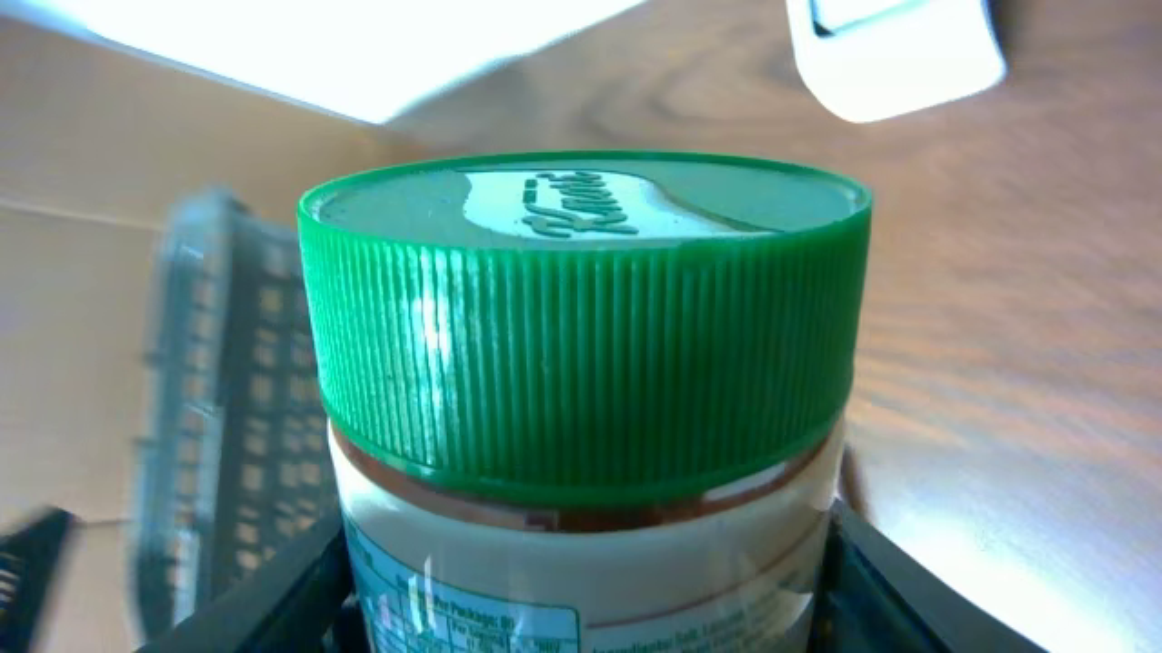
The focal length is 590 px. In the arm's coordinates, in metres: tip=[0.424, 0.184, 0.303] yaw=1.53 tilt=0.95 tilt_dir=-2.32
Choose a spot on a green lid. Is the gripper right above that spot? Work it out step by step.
Green lid: pixel (587, 305)
Going straight down, the gripper lands at: (1010, 445)
Gap right in the image ≈ 0.034 m (as if seen from straight overhead; perspective puts the point's pixel left of the landing spot)
Gap up in the image ≈ 0.030 m
Image right, in the arm's axes = (cos(yaw), sin(yaw)) = (cos(1.53), sin(1.53)) = (0.041, 0.999)
Image up, in the arm's axes = (-sin(yaw), cos(yaw)) = (-0.999, 0.041)
Move = gap right · image right + gap up · image up = 0.034 · (0.041, 0.999) + 0.030 · (-0.999, 0.041) = (-0.029, 0.035) m
New position = tip + move = (0.424, 0.184) + (-0.029, 0.035) = (0.395, 0.219) m
Length of the move = √((-0.029)² + 0.035²) = 0.045 m
Lined up (within 0.02 m)? 0.045 ≥ 0.02, so no
